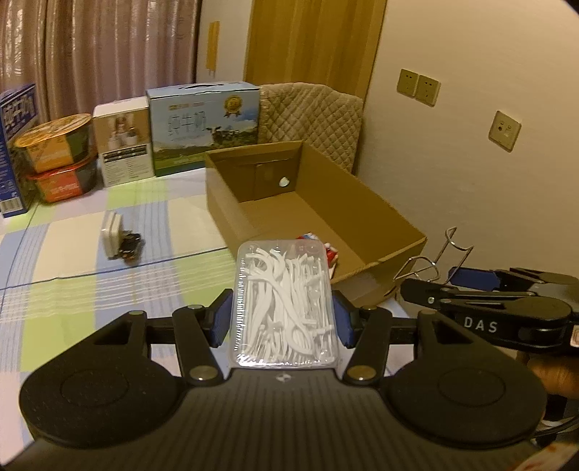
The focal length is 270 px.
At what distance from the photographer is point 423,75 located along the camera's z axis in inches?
27.51

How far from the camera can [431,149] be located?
76.4 centimetres

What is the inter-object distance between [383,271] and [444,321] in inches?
9.84

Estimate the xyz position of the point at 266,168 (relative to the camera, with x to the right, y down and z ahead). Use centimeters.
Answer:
(-3.5, -12.6, 54.4)

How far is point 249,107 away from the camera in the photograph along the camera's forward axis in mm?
627

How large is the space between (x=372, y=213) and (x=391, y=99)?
656 millimetres

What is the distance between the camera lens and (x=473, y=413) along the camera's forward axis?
3.7 centimetres

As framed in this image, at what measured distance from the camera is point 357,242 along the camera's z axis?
484mm

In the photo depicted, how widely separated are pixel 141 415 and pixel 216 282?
379 mm

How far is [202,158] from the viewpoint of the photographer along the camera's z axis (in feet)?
2.131

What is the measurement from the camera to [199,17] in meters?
1.068

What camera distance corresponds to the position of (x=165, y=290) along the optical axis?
1.255 ft

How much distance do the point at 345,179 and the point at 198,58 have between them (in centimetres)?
122.9

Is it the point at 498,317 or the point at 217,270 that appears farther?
the point at 217,270

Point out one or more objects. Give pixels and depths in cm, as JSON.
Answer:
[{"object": "small dark toy", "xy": [130, 244], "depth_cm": 40.9}, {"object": "checked tablecloth", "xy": [72, 261], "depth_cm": 37.9}, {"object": "open cardboard box", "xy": [362, 214], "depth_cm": 45.7}]

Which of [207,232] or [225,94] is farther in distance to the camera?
[225,94]

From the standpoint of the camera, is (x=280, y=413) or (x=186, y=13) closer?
(x=280, y=413)

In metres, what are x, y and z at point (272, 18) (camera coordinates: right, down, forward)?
(-0.032, -0.616, 0.613)
